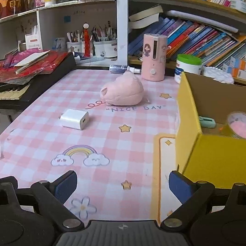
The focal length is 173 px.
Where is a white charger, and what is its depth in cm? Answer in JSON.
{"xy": [75, 119], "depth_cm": 35.3}
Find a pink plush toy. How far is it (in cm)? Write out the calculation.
Pixel: (122, 91)
Opposite edges: (106, 104), (141, 81)
Apparent span = √((141 − 106)² + (104 − 81)²) = 42 px
Real span ≈ 10.3 cm
Distance = focal length × real span ÷ apparent span = 173 × 10.3 ÷ 42 = 42.4 cm
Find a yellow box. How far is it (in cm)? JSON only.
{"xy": [243, 163], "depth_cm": 18.6}
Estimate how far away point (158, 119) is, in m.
0.40
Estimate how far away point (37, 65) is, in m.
0.56
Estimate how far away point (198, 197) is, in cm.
7.3
